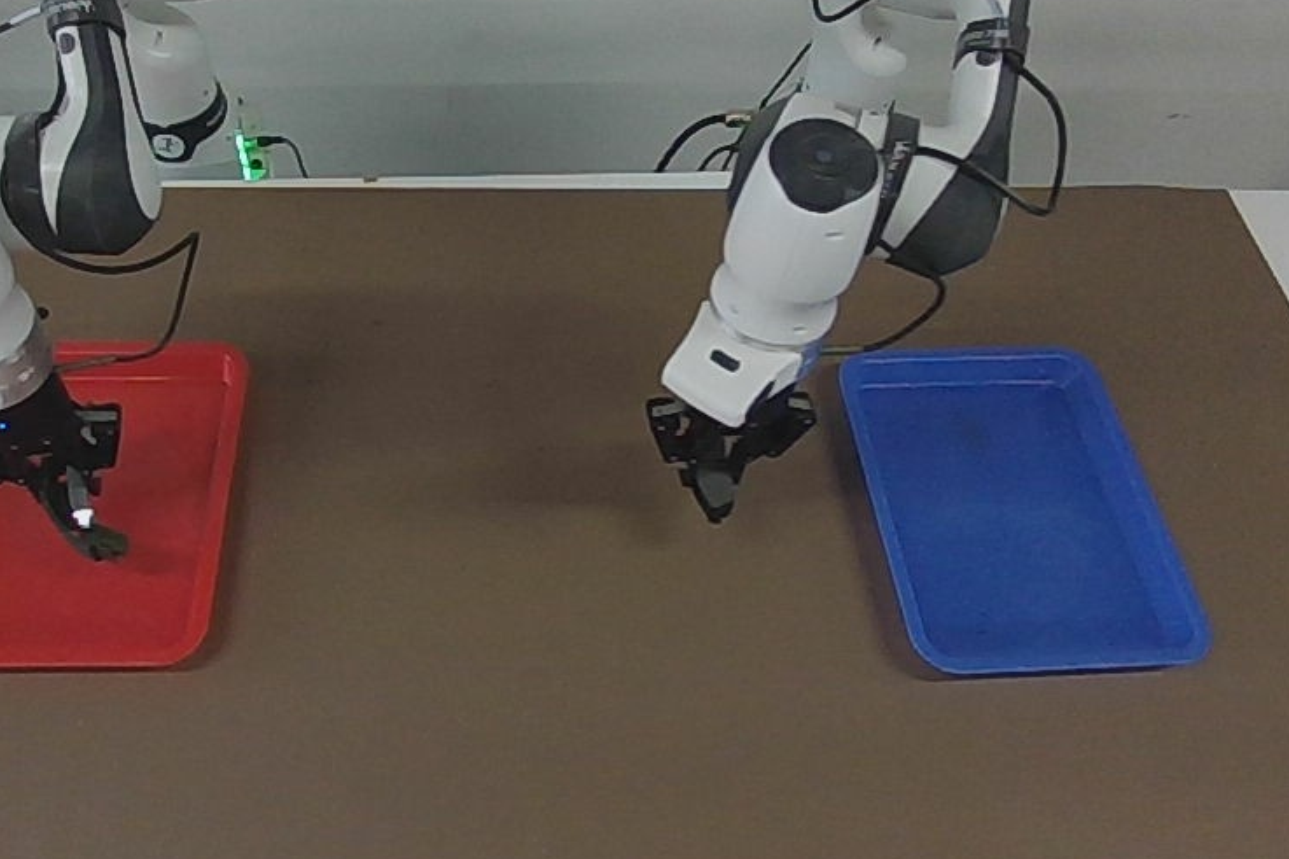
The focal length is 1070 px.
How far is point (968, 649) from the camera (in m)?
0.914
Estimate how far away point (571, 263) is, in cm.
117.7
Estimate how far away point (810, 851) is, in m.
0.829
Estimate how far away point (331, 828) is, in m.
0.833
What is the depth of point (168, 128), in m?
1.274
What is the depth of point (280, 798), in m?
0.845
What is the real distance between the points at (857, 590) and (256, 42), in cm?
137.1
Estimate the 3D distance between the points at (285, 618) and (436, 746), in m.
0.173
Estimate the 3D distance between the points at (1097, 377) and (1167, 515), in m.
0.157
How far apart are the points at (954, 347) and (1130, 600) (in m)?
0.286
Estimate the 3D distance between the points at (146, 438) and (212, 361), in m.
0.100
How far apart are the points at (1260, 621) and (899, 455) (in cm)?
33.2
